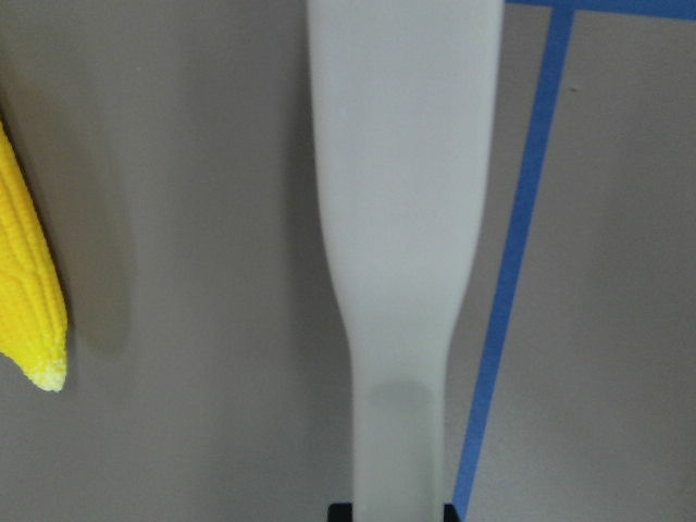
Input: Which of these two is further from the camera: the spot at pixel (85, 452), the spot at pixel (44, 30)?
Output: spot at pixel (85, 452)
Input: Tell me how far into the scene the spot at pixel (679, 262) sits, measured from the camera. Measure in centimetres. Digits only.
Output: 24.6
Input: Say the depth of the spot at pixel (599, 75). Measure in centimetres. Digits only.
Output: 22.6
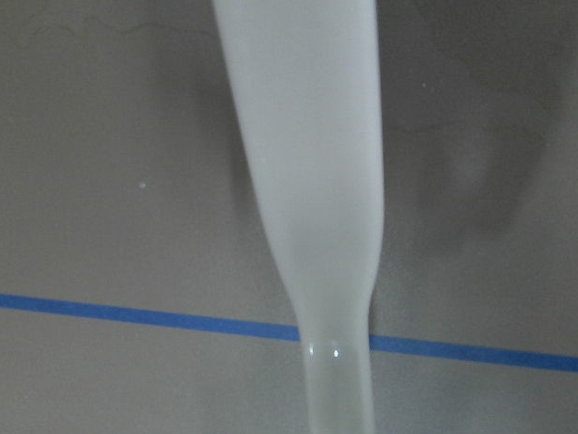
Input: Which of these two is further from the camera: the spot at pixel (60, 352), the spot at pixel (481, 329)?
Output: spot at pixel (60, 352)
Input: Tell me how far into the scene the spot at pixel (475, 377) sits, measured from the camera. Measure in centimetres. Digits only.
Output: 22.3
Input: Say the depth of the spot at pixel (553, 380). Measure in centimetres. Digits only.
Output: 21.7
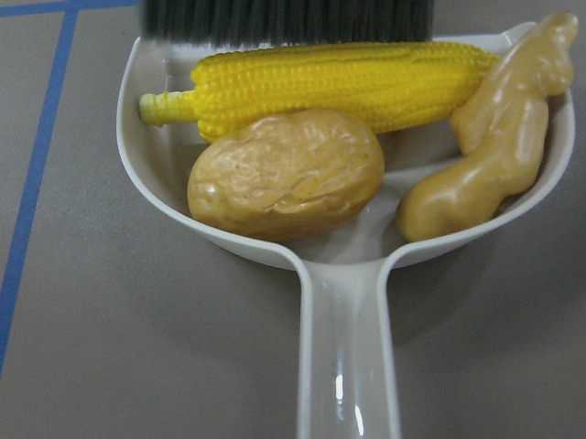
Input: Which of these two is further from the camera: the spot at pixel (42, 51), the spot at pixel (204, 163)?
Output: spot at pixel (42, 51)
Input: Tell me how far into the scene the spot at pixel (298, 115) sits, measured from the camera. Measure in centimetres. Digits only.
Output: 19.7
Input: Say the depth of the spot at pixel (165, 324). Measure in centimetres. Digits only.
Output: 21.9
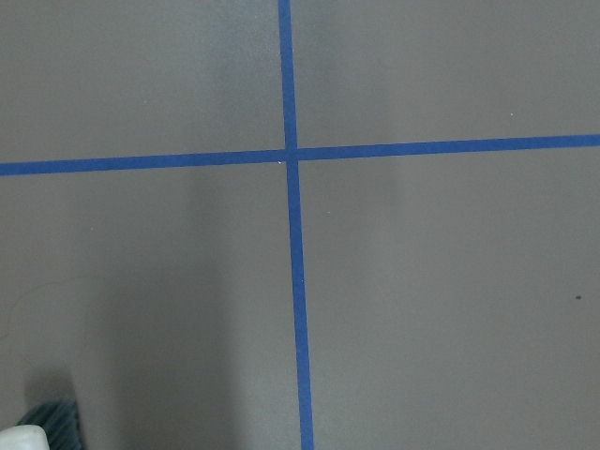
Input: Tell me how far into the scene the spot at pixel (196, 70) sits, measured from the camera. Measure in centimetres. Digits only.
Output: 35.2
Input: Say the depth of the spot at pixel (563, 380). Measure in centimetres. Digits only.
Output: 35.1
